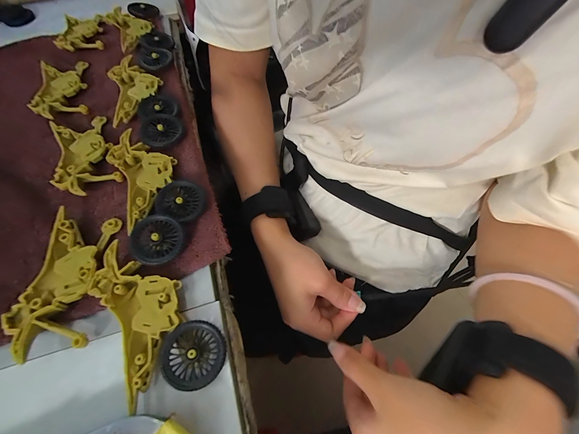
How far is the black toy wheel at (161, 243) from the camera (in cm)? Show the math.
Edges: (129, 239), (186, 239)
Real span ≈ 4.2 cm
Span in pixels = 186 − 129 = 57 px
Focal length ≈ 260 px
Distance = focal length × real span / span in pixels = 260 × 4.2 / 57 = 19.2 cm
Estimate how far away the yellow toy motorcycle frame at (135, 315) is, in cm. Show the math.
Edges: (114, 240), (134, 414)
Real span ≈ 11.7 cm
Span in pixels = √((134 − 114)² + (414 − 240)²) = 175 px
Distance = focal length × real span / span in pixels = 260 × 11.7 / 175 = 17.4 cm
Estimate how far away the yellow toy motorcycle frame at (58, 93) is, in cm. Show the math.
Edges: (27, 106), (87, 107)
Real span ≈ 6.5 cm
Span in pixels = √((87 − 27)² + (107 − 106)²) = 60 px
Distance = focal length × real span / span in pixels = 260 × 6.5 / 60 = 28.2 cm
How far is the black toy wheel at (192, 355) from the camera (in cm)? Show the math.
Edges: (192, 320), (192, 391)
Real span ≈ 4.5 cm
Span in pixels = 391 − 320 = 71 px
Distance = focal length × real span / span in pixels = 260 × 4.5 / 71 = 16.5 cm
